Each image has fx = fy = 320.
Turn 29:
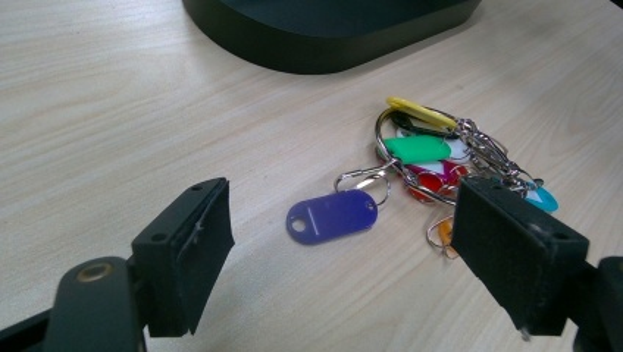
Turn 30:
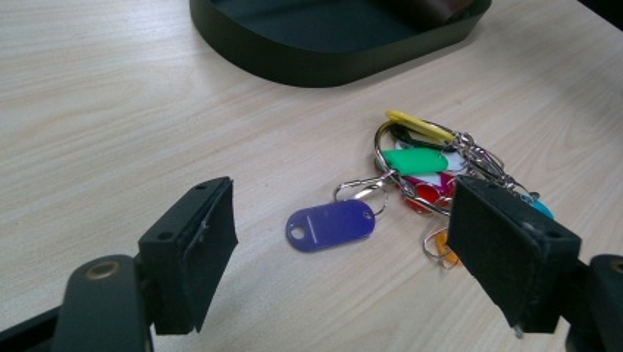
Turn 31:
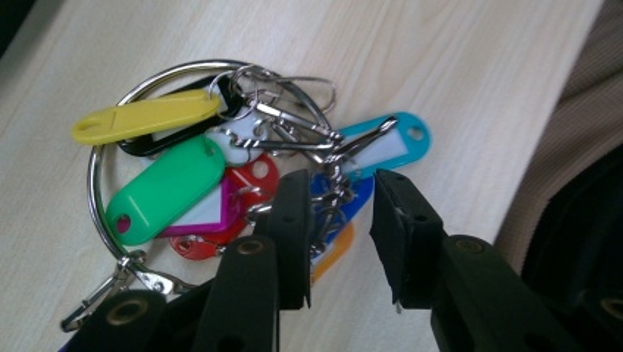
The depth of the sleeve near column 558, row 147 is 19.8 centimetres.
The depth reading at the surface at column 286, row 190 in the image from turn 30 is 16.9 centimetres.
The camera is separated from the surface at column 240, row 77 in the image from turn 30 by 20.3 centimetres.
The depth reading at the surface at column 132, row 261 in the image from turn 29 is 6.8 centimetres.
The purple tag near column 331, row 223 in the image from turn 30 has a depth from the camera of 16.0 centimetres.
